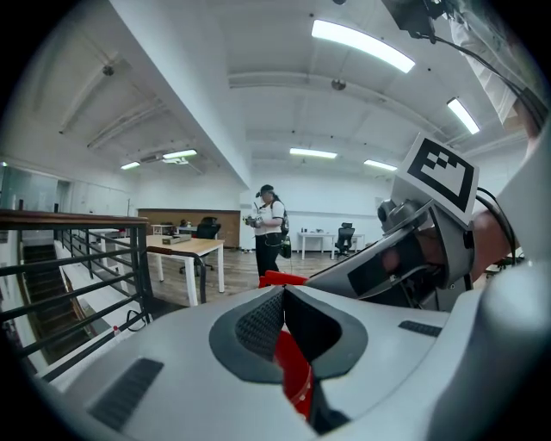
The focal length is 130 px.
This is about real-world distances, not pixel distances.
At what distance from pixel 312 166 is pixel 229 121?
3.305 m

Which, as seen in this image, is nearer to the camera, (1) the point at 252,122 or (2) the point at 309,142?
(1) the point at 252,122

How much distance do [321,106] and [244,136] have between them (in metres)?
2.024

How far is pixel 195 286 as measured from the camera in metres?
1.693

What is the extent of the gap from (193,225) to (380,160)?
23.220 feet

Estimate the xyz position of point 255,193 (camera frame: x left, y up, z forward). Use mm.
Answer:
(868, 964, 4474)

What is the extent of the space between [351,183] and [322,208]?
158.1 cm

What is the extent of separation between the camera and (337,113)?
231.3cm

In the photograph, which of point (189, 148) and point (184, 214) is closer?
point (189, 148)

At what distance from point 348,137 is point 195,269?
492.5cm

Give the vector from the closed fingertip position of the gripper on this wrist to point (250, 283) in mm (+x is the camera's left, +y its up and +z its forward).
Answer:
(503, -984, 1902)

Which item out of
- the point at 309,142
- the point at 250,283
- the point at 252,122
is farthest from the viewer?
the point at 309,142

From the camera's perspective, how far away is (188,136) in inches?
117.02

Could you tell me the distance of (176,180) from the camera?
443.2cm

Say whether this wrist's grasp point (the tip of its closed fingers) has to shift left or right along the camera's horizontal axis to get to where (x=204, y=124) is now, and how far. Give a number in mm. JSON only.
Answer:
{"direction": "left", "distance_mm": 967}

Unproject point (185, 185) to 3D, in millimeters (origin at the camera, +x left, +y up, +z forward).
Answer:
(3761, 1408, 4468)

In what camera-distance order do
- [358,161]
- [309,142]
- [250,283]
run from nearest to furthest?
[250,283] < [309,142] < [358,161]

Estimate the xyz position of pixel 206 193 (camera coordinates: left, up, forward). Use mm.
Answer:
(2787, 1042, 4511)

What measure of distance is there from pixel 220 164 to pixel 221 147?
50.6cm

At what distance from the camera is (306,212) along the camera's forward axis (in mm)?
4572

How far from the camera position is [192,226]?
438.6 centimetres

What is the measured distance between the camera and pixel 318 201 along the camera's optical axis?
179.03 inches

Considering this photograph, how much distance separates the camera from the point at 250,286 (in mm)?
1932

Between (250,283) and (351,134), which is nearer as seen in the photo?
(250,283)

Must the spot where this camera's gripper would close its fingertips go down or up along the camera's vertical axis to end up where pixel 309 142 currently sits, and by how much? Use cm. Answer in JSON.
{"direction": "up", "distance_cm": 223.7}

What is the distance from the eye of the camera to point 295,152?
311.6cm

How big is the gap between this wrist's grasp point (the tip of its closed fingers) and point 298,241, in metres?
4.582
